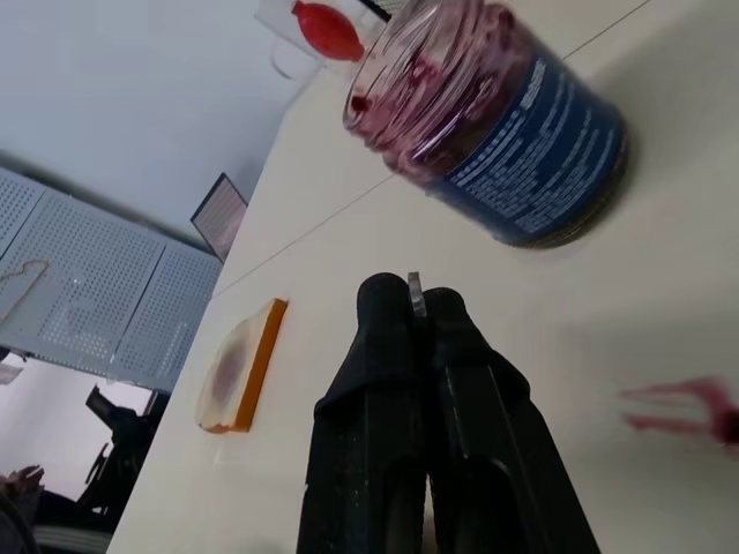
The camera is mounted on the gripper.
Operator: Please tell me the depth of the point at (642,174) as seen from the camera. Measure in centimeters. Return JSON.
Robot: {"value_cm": 14.1}
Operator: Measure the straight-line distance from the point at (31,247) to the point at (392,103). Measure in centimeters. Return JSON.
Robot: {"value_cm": 157.8}
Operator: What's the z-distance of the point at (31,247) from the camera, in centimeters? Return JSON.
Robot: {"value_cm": 134.5}
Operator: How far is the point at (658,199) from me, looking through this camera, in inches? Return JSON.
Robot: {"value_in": 5.2}
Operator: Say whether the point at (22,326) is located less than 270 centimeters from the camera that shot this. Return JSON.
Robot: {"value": true}
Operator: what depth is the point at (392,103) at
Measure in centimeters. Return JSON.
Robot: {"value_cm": 12.6}
